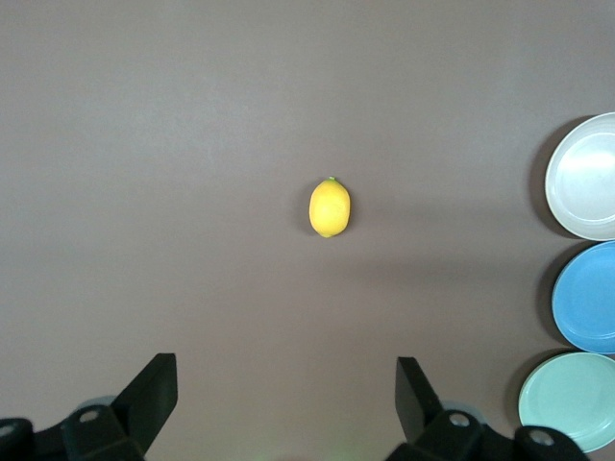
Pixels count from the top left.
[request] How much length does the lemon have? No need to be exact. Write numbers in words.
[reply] Nine centimetres.
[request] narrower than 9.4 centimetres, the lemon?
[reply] Yes.
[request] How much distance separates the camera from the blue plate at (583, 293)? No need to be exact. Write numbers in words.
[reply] Sixty-three centimetres.
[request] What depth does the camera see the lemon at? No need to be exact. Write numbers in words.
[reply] Fifty-six centimetres.
